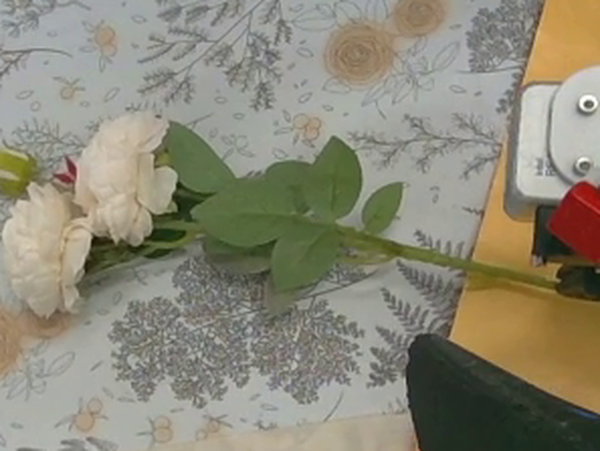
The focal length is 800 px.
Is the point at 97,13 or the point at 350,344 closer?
the point at 350,344

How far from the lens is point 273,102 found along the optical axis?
474 millimetres

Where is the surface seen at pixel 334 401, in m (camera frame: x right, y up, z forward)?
(0.018, -0.097, 0.440)

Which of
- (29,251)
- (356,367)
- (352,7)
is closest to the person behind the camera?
(29,251)

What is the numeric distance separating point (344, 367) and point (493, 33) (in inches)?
8.11

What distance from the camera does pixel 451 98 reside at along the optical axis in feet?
1.53

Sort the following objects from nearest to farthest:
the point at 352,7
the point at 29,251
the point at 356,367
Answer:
the point at 29,251 < the point at 356,367 < the point at 352,7

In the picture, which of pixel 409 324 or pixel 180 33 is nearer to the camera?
pixel 409 324

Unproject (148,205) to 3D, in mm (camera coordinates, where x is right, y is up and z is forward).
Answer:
(-83, 11, 428)

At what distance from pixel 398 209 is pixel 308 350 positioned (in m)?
0.09

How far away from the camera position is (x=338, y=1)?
0.48 meters

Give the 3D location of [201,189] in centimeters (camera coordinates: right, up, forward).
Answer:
(-5.7, 2.0, 44.8)

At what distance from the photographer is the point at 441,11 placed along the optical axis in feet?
1.56

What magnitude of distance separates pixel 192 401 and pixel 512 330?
0.18 m

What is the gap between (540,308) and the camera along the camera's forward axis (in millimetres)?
435

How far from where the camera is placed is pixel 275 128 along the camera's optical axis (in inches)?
18.56

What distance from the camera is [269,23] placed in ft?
1.59

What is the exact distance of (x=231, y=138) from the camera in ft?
1.55

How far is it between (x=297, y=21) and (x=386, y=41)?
0.176 ft

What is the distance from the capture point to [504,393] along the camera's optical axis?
0.11 meters

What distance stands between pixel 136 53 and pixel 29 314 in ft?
0.57

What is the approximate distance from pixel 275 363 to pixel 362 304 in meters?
0.06

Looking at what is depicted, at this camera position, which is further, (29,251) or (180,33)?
(180,33)
